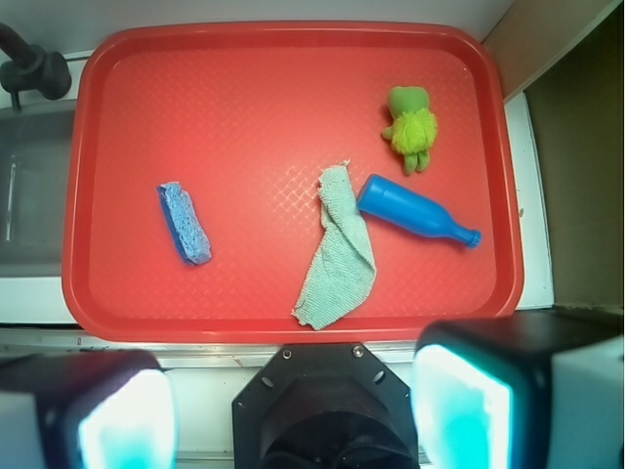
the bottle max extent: 11.2 cm
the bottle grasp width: 3.2 cm
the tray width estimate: 40.0 cm
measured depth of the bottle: 26.6 cm
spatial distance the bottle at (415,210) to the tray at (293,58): 18.8 cm
